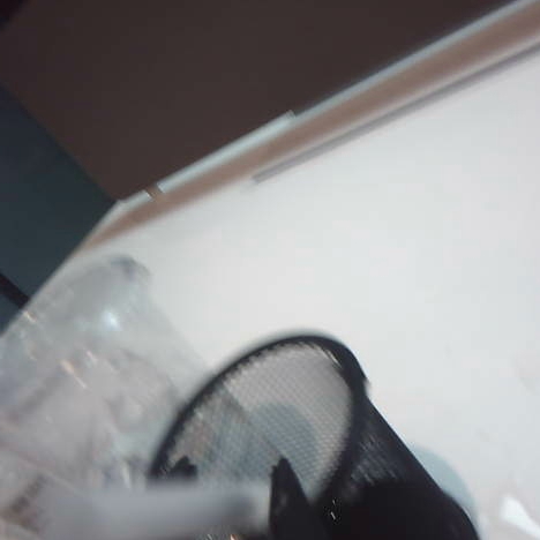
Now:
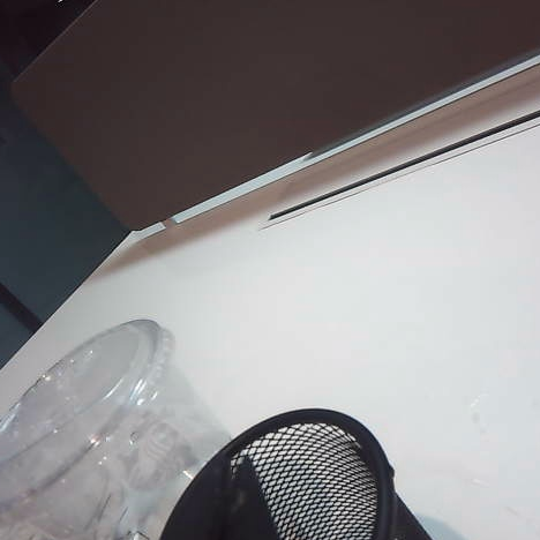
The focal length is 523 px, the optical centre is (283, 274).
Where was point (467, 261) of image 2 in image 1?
[448, 203]
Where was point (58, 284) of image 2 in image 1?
[50, 264]
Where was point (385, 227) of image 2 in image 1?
[369, 178]
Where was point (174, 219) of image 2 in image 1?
[159, 188]
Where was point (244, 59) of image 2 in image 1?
[221, 15]
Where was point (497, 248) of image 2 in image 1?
[477, 188]
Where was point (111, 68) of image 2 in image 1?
[86, 31]
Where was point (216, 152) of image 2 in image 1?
[198, 115]
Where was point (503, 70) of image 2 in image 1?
[484, 17]
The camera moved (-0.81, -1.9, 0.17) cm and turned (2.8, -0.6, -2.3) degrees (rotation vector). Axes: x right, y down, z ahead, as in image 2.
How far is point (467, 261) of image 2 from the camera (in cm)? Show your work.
In image 1: (448, 203)
Lens distortion: small
Without the rotation = (448, 203) rotated by (-2.8, 0.6, 2.3) degrees = (455, 235)
Shift in y = 235 - 261 = -26 px
Pixels from centre = 235 - 274 = -39 px
Depth = (focal length · move down - pixels from centre · move ahead) / shift = (523 · (-1.9) - (-39) · 0.17) / (-26) = (-993.7 - (-6.63)) / (-26) = -987.07 / (-26) = 38.0 cm
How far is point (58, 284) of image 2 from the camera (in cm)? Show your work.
In image 1: (50, 264)
Lens distortion: small
Without the rotation = (50, 264) rotated by (-2.8, 0.6, 2.3) degrees = (57, 280)
Shift in y = 280 - 284 = -4 px, too small to triangulate
Depth ≈ 314.6 cm
